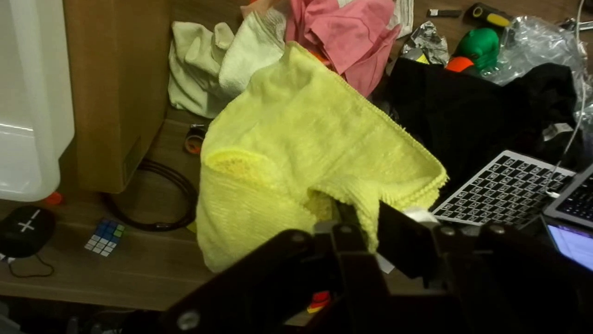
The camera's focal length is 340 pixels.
Question: Would you mind estimating how wide the puzzle cube is?
Answer: About 2.3 inches, judging by the image.

Question: Estimate the distance from the camera to the puzzle cube.
Answer: 31.4 inches, roughly.

Question: For this image, determine the depth of the laptop.
Answer: 27.7 inches, roughly.

